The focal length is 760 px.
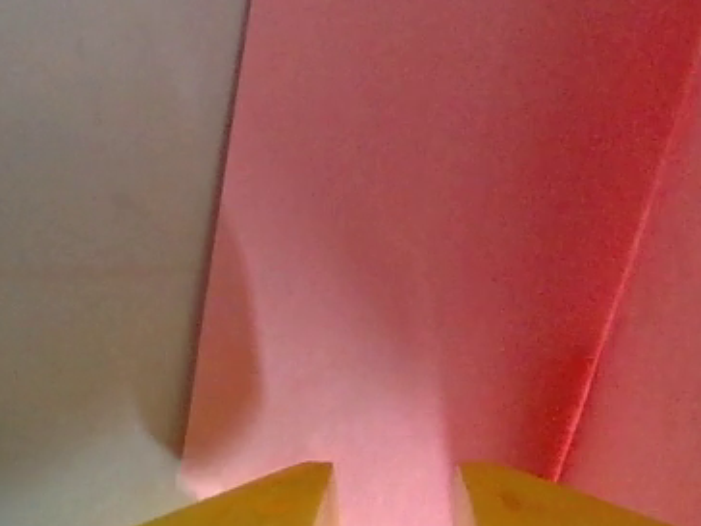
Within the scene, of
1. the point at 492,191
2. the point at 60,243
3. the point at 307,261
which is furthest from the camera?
the point at 492,191

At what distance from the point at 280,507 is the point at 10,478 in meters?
0.03

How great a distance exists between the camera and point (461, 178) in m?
0.10

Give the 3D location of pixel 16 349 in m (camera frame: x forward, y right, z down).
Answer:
(0.066, -0.029, 0.007)

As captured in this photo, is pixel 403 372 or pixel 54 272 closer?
pixel 54 272

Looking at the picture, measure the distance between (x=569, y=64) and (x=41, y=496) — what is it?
0.287 feet

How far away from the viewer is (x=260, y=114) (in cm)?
7.3

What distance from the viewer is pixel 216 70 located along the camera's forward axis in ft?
0.22

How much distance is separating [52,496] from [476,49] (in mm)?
70

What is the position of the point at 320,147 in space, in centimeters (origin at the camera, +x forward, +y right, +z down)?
(8.1, -0.3, -1.2)

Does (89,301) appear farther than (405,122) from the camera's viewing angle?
No

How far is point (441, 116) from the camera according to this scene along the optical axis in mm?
95

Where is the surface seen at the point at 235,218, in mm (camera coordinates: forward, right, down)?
(77, -11, -5)

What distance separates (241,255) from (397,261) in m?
0.03

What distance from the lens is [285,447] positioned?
9.6cm

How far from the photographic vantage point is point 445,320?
0.372 feet

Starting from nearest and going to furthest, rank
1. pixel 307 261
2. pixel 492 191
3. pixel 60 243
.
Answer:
pixel 60 243 → pixel 307 261 → pixel 492 191

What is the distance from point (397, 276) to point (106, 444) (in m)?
0.04

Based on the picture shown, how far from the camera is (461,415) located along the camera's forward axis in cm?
12.3

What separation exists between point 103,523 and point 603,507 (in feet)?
0.17

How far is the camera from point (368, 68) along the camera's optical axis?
81 mm

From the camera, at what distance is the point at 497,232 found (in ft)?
0.38
